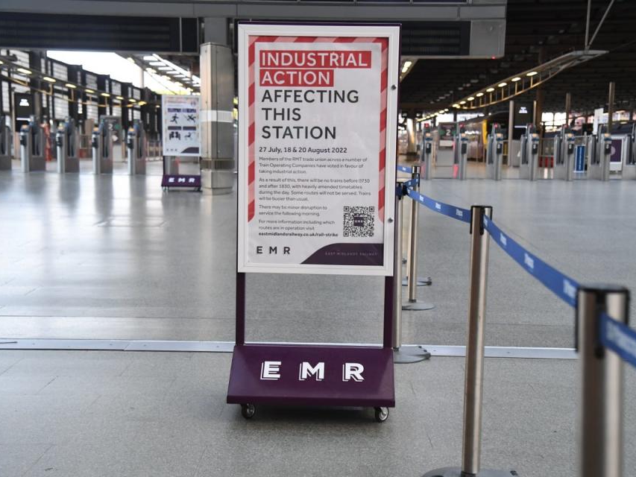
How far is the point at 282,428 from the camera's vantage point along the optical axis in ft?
9.64

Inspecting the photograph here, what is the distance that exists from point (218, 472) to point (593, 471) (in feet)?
5.03

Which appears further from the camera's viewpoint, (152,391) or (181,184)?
(181,184)

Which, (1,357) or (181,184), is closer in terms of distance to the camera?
(1,357)

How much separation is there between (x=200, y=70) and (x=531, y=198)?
266 inches

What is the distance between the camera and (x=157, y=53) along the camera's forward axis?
515 inches

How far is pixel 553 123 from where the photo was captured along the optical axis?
7211cm

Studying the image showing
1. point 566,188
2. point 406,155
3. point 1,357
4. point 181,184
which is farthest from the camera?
point 406,155

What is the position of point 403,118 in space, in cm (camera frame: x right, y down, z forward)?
(692, -972, 5859)

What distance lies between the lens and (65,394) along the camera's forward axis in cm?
322

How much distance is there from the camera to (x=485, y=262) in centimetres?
250

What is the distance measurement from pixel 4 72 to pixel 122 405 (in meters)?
32.2

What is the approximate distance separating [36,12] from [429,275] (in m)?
9.33

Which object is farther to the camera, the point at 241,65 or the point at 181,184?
the point at 181,184

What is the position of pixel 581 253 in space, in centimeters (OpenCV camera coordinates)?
(256, 14, 704)

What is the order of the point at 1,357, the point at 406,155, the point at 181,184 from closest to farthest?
the point at 1,357 < the point at 181,184 < the point at 406,155

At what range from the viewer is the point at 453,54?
40.3 ft

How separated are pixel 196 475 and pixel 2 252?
4.98 m

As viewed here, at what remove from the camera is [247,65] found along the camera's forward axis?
3037mm

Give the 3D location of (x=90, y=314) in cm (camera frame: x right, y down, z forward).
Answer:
(-143, 48, 457)

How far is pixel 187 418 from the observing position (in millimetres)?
2996

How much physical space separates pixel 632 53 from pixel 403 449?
3929cm

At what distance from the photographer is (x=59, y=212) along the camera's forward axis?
10049 mm
